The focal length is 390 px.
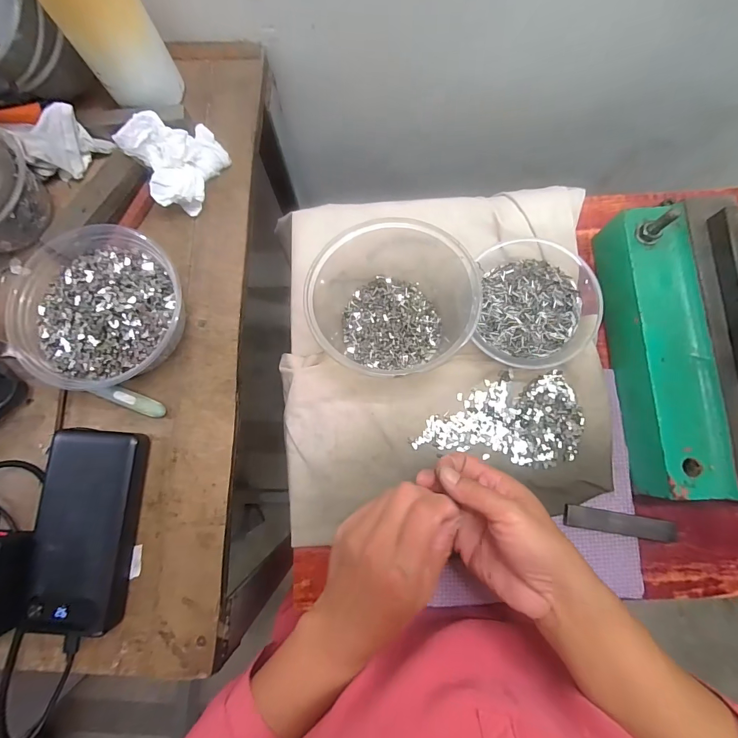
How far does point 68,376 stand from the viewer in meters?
0.313

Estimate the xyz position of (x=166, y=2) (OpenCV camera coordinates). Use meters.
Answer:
(-0.202, -0.366, 0.390)

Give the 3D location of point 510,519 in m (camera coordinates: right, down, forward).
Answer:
(0.096, 0.103, 0.267)

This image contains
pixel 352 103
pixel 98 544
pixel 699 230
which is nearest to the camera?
pixel 98 544

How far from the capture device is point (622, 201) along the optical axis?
0.431 m

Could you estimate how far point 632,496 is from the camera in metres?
0.358

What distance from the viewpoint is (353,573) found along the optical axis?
253 millimetres

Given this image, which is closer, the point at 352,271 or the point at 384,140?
the point at 352,271

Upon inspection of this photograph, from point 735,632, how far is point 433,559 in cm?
131.2

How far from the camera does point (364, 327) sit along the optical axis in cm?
38.9

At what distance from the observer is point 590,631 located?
0.254 metres

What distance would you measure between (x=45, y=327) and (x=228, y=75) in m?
0.316

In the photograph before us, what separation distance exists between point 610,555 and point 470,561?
0.149 meters

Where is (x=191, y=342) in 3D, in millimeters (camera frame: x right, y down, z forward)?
(-168, -26, 371)

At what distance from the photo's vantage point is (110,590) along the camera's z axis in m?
0.311

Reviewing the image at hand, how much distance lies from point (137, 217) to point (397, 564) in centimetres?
38.8

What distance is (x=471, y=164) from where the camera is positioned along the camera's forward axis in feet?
2.046

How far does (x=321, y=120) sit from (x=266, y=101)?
0.126 m

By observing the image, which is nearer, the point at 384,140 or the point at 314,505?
the point at 314,505

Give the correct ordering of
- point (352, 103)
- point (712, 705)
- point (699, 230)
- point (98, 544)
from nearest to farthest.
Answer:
point (712, 705)
point (98, 544)
point (699, 230)
point (352, 103)

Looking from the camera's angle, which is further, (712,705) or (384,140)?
(384,140)

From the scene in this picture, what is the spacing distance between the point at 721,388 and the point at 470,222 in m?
0.268

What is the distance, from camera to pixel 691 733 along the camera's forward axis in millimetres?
237
